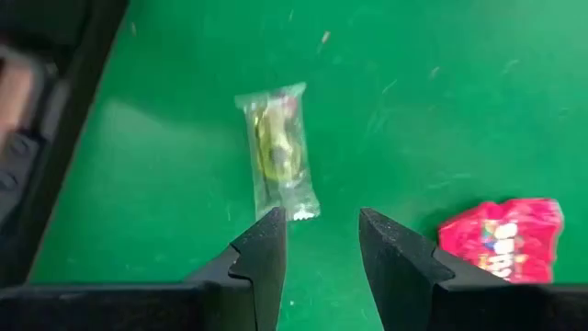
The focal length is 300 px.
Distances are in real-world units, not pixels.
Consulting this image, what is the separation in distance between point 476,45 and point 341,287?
165 mm

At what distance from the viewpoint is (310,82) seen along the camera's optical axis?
17.4cm

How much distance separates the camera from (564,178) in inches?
7.00

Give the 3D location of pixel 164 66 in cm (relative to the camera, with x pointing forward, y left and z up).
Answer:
(17.4, 7.7, 6.0)

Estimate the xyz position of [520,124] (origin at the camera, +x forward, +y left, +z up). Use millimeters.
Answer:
(175, -133, 26)

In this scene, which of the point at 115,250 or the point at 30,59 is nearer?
the point at 30,59

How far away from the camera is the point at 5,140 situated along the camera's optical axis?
0.16m

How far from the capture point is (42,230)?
0.18 metres

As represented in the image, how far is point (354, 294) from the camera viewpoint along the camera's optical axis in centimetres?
18.8

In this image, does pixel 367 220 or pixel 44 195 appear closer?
pixel 367 220

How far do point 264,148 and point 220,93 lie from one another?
1.62 inches

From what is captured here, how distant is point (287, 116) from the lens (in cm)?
17.5

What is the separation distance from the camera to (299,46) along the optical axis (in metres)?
0.17

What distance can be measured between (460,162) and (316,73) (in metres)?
0.10

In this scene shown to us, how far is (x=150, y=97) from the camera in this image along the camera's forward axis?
17.6 centimetres

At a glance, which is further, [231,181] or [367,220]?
[231,181]

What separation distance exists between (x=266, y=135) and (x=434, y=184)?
0.344 feet

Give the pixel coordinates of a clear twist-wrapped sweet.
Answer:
(277, 151)
